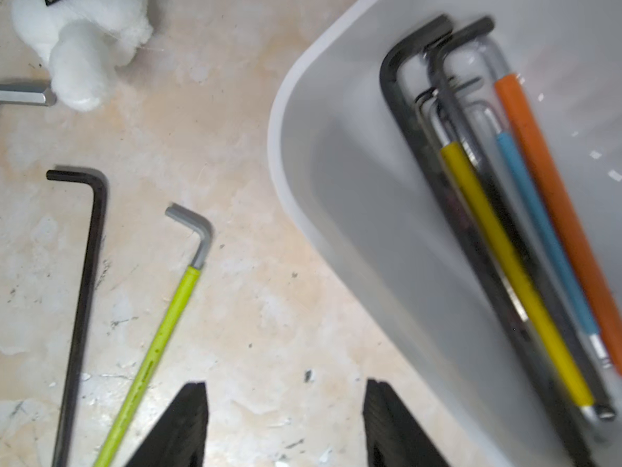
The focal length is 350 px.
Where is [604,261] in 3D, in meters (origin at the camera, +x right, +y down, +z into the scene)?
(0.154, 0.013, 0.211)

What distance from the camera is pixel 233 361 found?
19.8cm

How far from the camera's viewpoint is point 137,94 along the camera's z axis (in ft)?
0.65

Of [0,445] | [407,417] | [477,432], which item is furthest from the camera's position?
[0,445]

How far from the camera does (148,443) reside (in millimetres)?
71

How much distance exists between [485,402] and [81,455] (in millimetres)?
219

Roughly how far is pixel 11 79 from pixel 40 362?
0.16 metres

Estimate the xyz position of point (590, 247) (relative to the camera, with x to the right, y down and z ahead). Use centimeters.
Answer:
(14.6, 0.6, 20.9)

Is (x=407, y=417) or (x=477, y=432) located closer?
(x=407, y=417)

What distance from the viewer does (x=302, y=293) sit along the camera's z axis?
202mm

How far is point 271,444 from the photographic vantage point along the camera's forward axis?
19.9 cm

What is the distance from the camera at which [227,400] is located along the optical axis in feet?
0.65

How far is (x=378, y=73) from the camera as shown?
0.677ft

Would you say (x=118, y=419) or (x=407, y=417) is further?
(x=118, y=419)

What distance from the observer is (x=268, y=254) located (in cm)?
20.1

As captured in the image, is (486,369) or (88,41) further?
(486,369)

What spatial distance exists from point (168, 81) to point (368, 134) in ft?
0.41

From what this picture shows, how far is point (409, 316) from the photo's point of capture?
0.20 meters

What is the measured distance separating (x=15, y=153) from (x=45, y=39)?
0.07 m

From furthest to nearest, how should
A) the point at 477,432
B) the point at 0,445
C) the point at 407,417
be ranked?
the point at 0,445 → the point at 477,432 → the point at 407,417

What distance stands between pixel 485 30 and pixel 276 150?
0.468ft

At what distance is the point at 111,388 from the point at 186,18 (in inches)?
8.21

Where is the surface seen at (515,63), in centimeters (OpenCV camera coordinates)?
(11.3, -9.0, 20.8)
